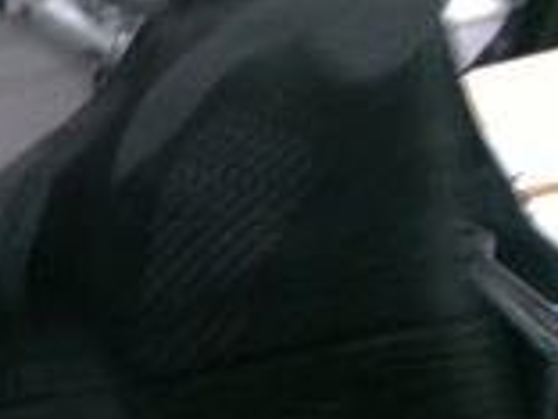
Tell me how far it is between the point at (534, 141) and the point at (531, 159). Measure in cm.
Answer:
Around 1.7 cm.
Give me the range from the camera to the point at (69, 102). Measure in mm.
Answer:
The point at (69, 102) sits about 1656 mm away.
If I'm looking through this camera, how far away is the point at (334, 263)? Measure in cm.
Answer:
Somewhere near 8.8 cm.
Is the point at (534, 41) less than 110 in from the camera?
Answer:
Yes
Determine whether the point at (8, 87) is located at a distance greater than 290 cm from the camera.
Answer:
No
